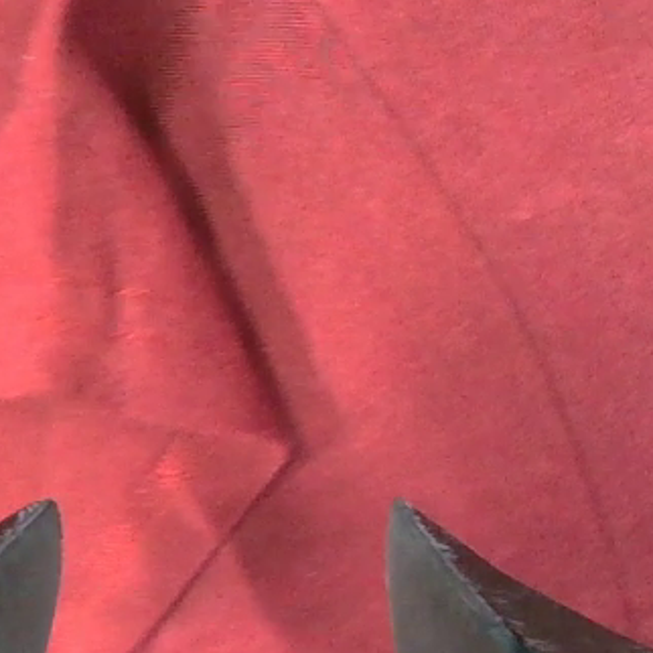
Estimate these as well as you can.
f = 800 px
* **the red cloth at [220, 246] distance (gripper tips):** 5.6 cm.
